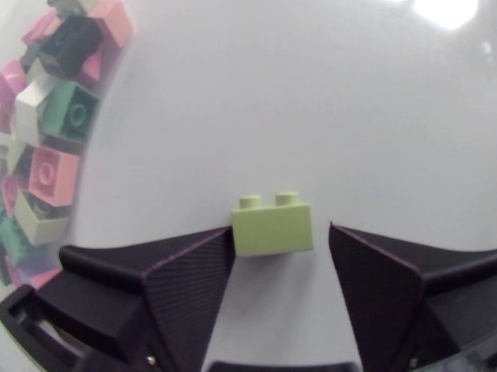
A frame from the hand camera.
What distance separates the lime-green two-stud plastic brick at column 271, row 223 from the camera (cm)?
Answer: 8.9 centimetres
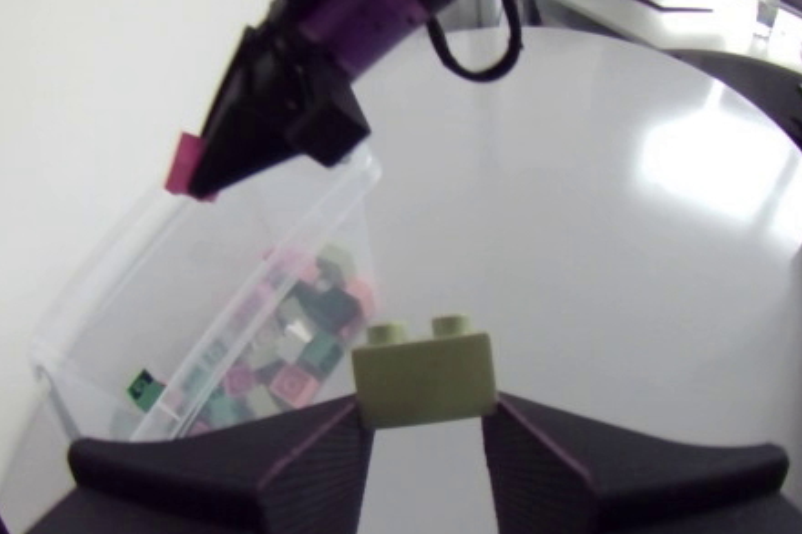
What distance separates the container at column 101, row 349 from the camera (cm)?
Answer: 26.4 centimetres
